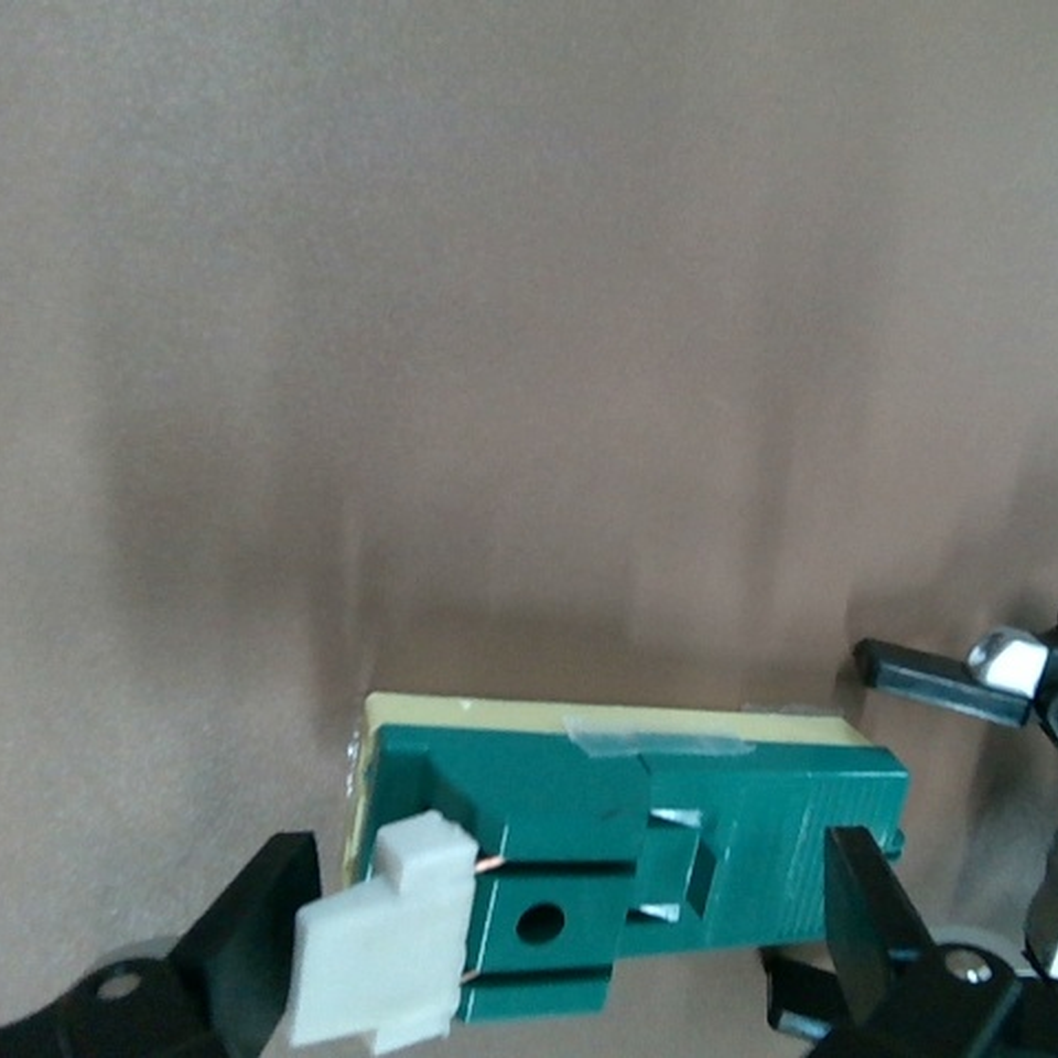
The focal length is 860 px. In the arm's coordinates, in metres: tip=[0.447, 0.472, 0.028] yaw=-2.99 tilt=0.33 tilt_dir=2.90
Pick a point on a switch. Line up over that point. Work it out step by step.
Switch: at (673, 849)
Where the gripper would land: (574, 843)
Gap right in the picture ≈ 0.021 m
Gap up in the picture ≈ -0.007 m
Picture right, in the arm's axes = (cos(yaw), sin(yaw)) = (cos(-2.99), sin(-2.99)) = (-0.989, -0.151)
Picture up, in the arm's axes = (-sin(yaw), cos(yaw)) = (0.151, -0.989)
Move = gap right × picture right + gap up × picture up = 0.021 × (-0.989, -0.151) + (-0.007) × (0.151, -0.989) = (-0.022, 0.004) m
New position = tip + move = (0.447, 0.472) + (-0.022, 0.004) = (0.425, 0.476) m
Length of the move = √((-0.022)² + 0.004²) = 0.022 m
Already lined up (within 0.02 m)? 0.022 ≥ 0.02, so no
